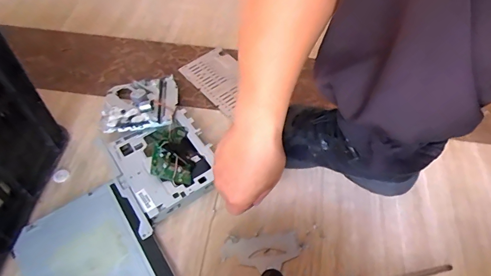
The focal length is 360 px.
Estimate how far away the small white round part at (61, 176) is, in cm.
52.6
